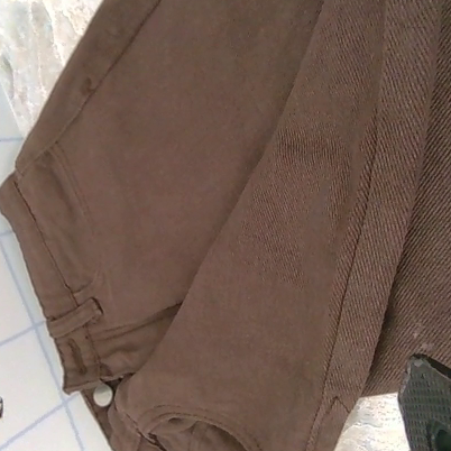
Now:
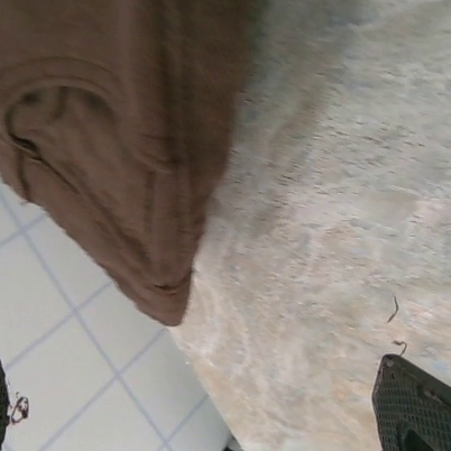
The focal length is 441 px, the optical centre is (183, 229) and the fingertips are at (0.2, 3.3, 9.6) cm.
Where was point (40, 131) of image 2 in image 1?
[171, 434]
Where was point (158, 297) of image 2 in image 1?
out of view
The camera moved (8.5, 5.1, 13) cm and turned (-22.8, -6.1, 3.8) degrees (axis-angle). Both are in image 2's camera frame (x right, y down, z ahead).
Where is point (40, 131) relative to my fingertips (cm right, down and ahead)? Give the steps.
In image 1: (171, 434)
Lens distortion: small
With the camera's turn undone = (171, 434) rotated by (22.8, 6.1, -3.8) degrees = (224, 245)
Shift in x = 224 - 40 = 184 px
Pixels from centre = 224 - 183 = 41 px
Depth = (focal length * move right - pixels from centre * move ahead) / shift = (441 * 8.5 - 41 * 13) / 184 = (3748.5 - 533) / 184 = 3215.5 / 184 = 17.5 cm
Right of the camera = (x - centre x) * depth / focal length = (40 - 183) * 17.5 / 441 = -5.7 cm
Down from the camera = (y - centre y) * depth / focal length = (131 - 229) * 17.5 / 441 = -3.9 cm
Offset = (right, down, depth) - fingertips = (-5.7, -3.9, 17.5) - (0.2, 3.3, 9.6) = (-5.9, -7.2, 7.9) cm
Between the fingers? no
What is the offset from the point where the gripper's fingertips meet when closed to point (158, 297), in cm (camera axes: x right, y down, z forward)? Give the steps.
In image 1: out of view, so can't triangulate
Depth: about 16.7 cm
Right of the camera = (x - centre x) * depth / focal length = (158 - 183) * 16.7 / 441 = -0.9 cm
Down from the camera = (y - centre y) * depth / focal length = (297 - 229) * 16.7 / 441 = 2.6 cm
Offset = (right, down, depth) - fingertips = (-0.9, 2.6, 16.7) - (0.2, 3.3, 9.6) = (-1.1, -0.7, 7.1) cm
Between the fingers? no
